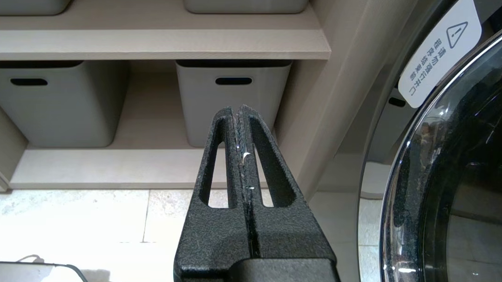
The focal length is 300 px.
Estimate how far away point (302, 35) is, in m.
0.52
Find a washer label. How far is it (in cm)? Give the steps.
Position in the image: (453, 37)
Edges: (401, 94), (476, 12)
Span in pixels = sqrt((476 - 401)**2 + (94 - 12)**2) = 111 px
Actual span ~ 9.4 cm
Distance from the camera = focal length * actual span / span in pixels = 300 * 9.4 / 111 = 25.4 cm
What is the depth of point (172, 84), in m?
1.01
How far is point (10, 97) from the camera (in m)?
0.67
